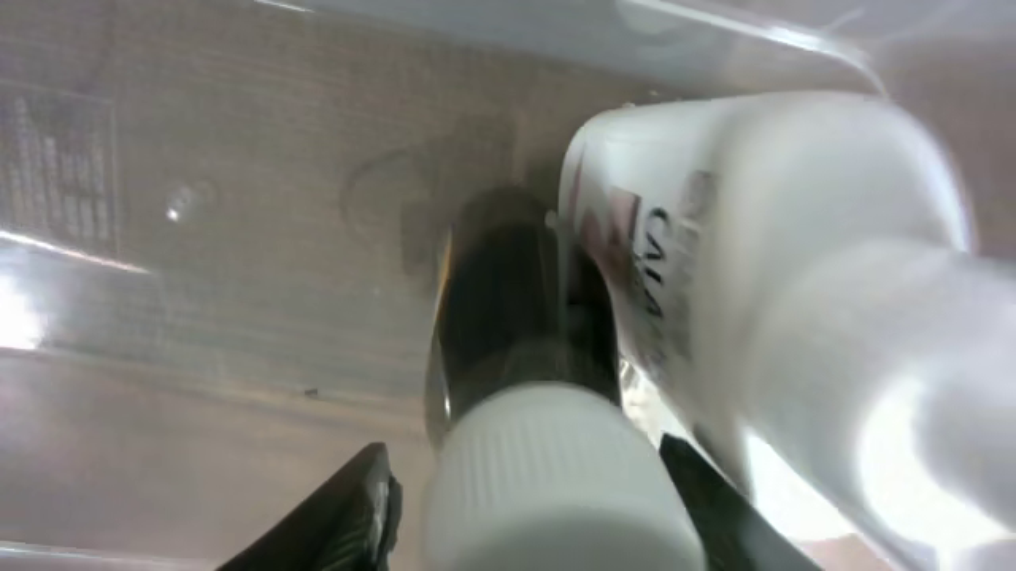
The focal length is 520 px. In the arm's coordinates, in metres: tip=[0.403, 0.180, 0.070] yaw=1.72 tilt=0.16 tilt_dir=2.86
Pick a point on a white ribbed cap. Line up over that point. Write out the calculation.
White ribbed cap: at (546, 475)
Going straight down, the gripper lands at: (489, 326)
Gap right in the image ≈ 0.003 m
Gap up in the image ≈ 0.021 m (as if seen from straight overhead; perspective puts the point's pixel below the landing spot)
Image right, in the arm's axes = (cos(yaw), sin(yaw)) = (cos(1.72), sin(1.72)) = (-0.149, 0.989)
Image up, in the arm's axes = (-sin(yaw), cos(yaw)) = (-0.989, -0.149)
Move = gap right × image right + gap up × image up = 0.003 × (-0.149, 0.989) + 0.021 × (-0.989, -0.149) = (-0.021, 0.000) m
New position = tip + move = (0.403, 0.180) + (-0.021, 0.000) = (0.382, 0.180) m
Distance to move = √((-0.021)² + 0.000²) = 0.021 m
Lined up already (within 0.02 m)? 0.021 ≥ 0.02, so no
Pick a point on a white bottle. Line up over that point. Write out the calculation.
White bottle: at (762, 252)
Going straight down, the gripper lands at: (489, 326)
Gap right in the image ≈ 0.038 m
Gap up in the image ≈ 0.043 m
Image right, in the arm's axes = (cos(yaw), sin(yaw)) = (cos(1.72), sin(1.72)) = (-0.149, 0.989)
Image up, in the arm's axes = (-sin(yaw), cos(yaw)) = (-0.989, -0.149)
Move = gap right × image right + gap up × image up = 0.038 × (-0.149, 0.989) + 0.043 × (-0.989, -0.149) = (-0.048, 0.031) m
New position = tip + move = (0.403, 0.180) + (-0.048, 0.031) = (0.355, 0.211) m
Distance to move = √((-0.048)² + 0.031²) = 0.057 m
Lined up already (within 0.02 m)? 0.057 ≥ 0.02, so no
